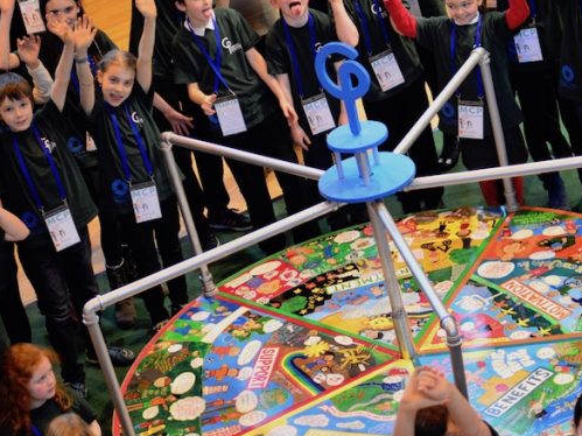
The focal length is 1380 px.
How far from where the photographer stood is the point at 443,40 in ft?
21.0

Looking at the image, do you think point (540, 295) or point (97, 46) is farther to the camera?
point (97, 46)

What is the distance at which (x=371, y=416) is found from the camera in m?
5.16

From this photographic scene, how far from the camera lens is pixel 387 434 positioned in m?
5.05

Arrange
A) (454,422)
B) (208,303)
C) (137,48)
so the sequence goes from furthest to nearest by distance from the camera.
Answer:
(137,48) → (208,303) → (454,422)

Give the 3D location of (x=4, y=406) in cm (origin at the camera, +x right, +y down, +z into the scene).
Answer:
(-106, 70, 510)

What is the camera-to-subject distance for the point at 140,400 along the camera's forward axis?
558 centimetres

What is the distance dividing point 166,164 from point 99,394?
3.61ft

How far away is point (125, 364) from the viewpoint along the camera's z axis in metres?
6.44

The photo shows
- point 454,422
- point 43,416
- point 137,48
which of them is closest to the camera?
point 454,422

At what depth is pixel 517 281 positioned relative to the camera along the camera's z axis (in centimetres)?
566

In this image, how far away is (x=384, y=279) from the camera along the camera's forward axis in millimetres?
5468

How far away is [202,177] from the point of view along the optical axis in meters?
7.41

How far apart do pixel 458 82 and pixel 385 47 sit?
1105 mm

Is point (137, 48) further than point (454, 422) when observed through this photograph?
Yes

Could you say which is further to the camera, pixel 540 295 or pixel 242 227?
pixel 242 227

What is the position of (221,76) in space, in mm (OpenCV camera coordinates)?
(-330, -669, 6531)

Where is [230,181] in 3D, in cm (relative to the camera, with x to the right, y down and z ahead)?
(-36, -22, 827)

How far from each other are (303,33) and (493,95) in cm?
100

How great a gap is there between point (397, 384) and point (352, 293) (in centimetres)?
75

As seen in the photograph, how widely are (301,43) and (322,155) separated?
1.86 feet

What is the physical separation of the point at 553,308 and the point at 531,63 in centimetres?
149

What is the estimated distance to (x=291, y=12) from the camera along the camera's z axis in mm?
6372
